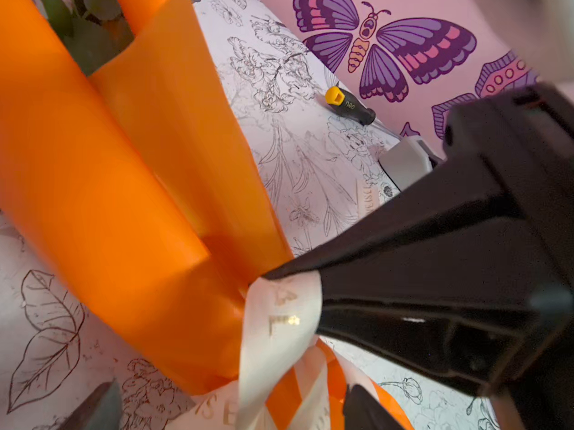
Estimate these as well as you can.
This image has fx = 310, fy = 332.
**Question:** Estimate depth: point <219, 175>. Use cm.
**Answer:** About 13 cm from the camera.

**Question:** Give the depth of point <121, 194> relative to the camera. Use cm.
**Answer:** 12 cm or so.

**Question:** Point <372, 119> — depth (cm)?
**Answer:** 53 cm or so.

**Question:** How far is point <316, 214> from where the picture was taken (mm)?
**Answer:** 333 mm from the camera.

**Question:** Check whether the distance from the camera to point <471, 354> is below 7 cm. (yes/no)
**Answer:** No

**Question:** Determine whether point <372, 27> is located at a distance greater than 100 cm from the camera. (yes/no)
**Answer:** No

